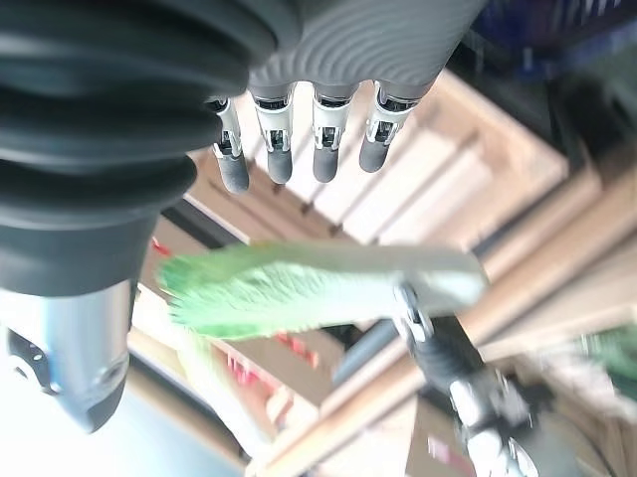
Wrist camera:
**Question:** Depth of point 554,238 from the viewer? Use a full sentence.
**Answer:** As far as I can tell, point 554,238 is 16.4 inches from the camera.

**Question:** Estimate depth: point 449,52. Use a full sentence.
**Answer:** In camera coordinates, point 449,52 has a depth of 3.4 inches.

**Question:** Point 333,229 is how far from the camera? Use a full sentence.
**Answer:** The distance between the camera and point 333,229 comes out to 26.2 inches.

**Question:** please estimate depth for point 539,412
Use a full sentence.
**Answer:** Point 539,412 has a depth from the camera of 10.7 inches.

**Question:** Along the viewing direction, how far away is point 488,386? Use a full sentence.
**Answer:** Point 488,386 has a depth from the camera of 11.4 inches.

